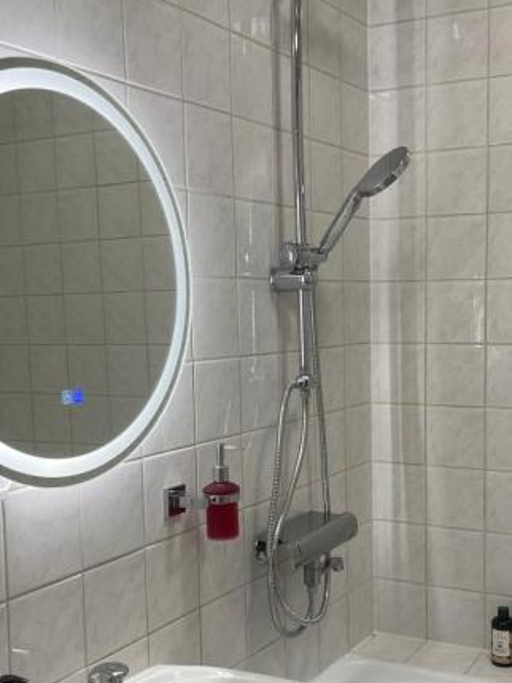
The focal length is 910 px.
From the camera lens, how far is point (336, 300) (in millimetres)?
2352

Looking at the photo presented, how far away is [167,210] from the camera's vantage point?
5.58 ft

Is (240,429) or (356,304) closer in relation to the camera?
(240,429)

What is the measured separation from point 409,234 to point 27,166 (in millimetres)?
1284

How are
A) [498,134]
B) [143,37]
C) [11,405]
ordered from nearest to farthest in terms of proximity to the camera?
[11,405]
[143,37]
[498,134]

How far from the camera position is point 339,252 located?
2.36 m

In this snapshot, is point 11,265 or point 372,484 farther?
point 372,484

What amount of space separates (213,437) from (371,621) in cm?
103

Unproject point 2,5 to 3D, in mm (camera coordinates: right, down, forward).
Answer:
(-364, -483, 1383)

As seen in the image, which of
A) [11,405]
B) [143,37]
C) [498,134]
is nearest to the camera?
[11,405]

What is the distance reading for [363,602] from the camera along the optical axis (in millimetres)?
2512

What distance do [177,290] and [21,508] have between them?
52cm

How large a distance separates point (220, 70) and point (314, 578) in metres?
1.15

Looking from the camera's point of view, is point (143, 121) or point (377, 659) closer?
point (143, 121)

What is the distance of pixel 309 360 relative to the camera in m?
2.09

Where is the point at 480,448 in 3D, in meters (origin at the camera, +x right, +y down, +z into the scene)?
(0.60, 0.29, 2.38)

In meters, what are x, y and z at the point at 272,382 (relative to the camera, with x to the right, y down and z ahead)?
(0.04, 0.09, 2.05)

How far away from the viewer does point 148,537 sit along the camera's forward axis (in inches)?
65.1

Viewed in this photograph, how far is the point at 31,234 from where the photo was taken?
1440 millimetres

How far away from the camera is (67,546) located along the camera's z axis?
148 cm

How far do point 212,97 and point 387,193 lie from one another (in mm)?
777

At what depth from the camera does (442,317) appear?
7.96 ft

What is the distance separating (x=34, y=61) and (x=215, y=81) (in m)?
0.52
